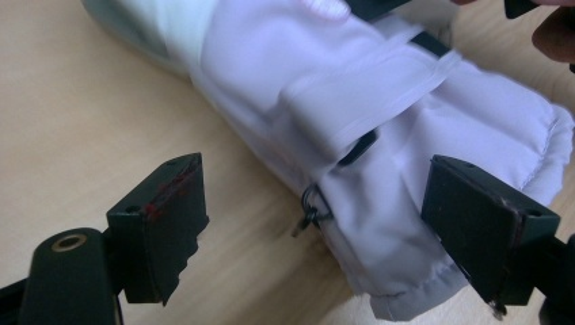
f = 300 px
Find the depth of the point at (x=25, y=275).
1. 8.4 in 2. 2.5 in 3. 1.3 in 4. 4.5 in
4. 4.5 in
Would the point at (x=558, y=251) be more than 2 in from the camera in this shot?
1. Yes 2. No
1. Yes
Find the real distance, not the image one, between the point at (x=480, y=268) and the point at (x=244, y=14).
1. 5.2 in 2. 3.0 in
1. 5.2 in
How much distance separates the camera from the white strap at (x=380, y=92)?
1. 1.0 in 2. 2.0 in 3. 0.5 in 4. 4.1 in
4. 4.1 in
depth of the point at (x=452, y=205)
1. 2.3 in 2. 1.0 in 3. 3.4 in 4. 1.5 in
3. 3.4 in
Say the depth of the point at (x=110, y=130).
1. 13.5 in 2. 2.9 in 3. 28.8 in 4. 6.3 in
4. 6.3 in
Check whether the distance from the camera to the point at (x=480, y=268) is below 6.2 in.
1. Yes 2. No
1. Yes
